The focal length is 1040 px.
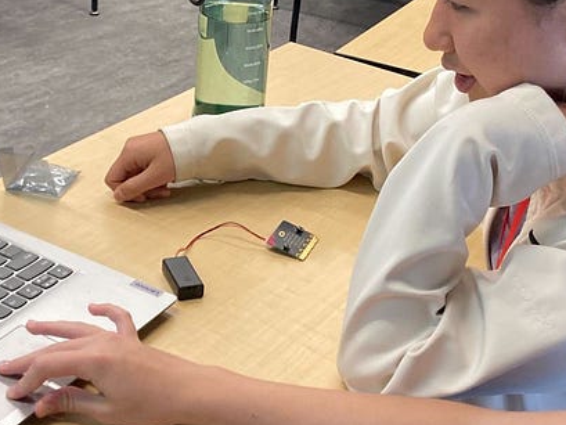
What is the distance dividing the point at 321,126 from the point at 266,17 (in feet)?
0.99

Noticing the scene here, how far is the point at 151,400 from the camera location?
0.86 metres

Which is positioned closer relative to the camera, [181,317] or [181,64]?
[181,317]

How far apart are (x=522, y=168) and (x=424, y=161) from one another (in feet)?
0.28

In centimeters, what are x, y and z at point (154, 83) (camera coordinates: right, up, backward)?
(-41, 41, -325)

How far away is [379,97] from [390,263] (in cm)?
48

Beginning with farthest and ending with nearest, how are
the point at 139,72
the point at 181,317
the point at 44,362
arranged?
the point at 139,72
the point at 181,317
the point at 44,362

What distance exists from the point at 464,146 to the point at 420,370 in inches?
7.8

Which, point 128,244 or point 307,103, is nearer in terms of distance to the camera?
point 128,244

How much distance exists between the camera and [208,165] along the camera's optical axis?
125 cm

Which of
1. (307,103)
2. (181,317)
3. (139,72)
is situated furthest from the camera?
(139,72)

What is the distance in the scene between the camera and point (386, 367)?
919 mm

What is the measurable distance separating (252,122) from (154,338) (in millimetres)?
361

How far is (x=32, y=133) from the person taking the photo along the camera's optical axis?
284cm

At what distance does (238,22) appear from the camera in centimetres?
151

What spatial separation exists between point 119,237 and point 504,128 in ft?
1.47

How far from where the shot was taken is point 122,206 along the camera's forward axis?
1.21 meters

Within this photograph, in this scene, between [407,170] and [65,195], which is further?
[65,195]

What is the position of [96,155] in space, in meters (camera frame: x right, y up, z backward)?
(-0.24, 0.07, -1.31)

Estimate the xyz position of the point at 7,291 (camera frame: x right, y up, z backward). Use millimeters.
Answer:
(-266, -76, -989)

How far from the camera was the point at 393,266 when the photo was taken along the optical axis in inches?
35.9

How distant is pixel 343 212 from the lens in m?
1.26

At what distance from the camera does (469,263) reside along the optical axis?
118 cm
